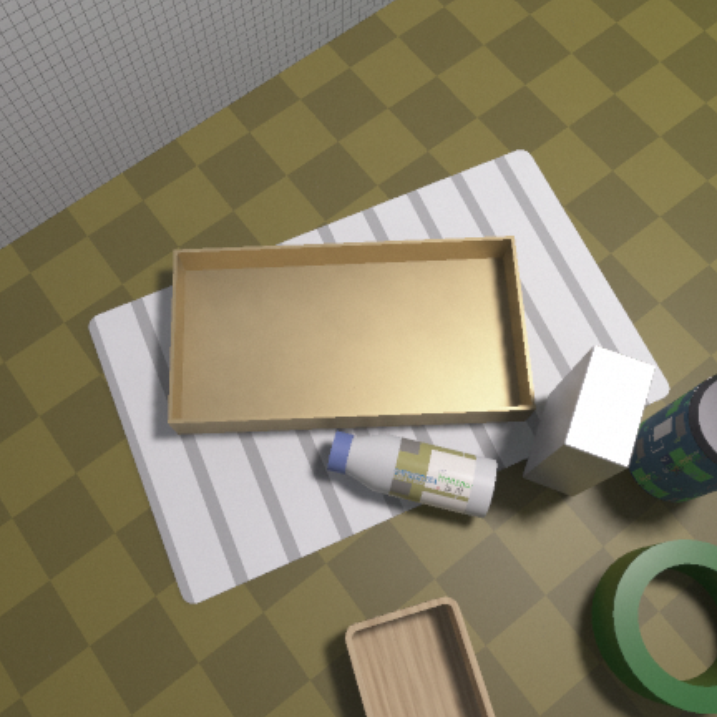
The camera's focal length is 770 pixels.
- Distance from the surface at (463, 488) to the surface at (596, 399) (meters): 0.11
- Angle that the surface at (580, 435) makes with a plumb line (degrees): 90
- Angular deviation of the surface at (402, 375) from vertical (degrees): 90
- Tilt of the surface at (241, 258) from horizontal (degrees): 89
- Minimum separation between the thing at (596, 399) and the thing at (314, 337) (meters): 0.01
